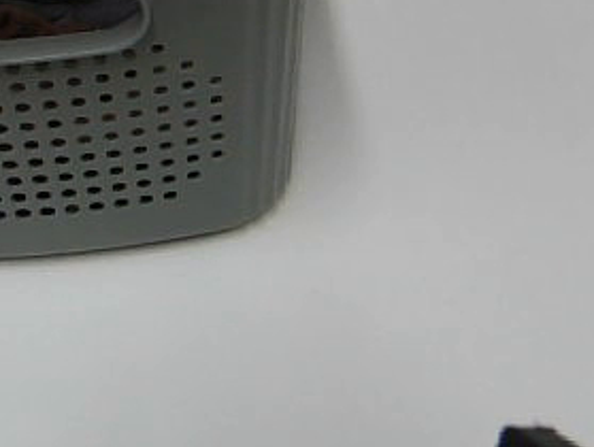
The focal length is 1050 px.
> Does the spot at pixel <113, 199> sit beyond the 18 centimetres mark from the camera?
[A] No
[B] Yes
[B] Yes
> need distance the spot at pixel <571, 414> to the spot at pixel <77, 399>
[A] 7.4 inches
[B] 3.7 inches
[A] 7.4 inches
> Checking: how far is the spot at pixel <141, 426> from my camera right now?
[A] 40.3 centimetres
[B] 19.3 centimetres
[A] 40.3 centimetres
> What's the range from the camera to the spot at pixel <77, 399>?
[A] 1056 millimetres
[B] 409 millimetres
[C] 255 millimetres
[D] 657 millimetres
[B] 409 millimetres
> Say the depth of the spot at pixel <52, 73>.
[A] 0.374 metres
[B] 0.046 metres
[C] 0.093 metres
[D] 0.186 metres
[A] 0.374 metres
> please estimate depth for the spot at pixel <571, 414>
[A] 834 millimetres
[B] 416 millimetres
[B] 416 millimetres
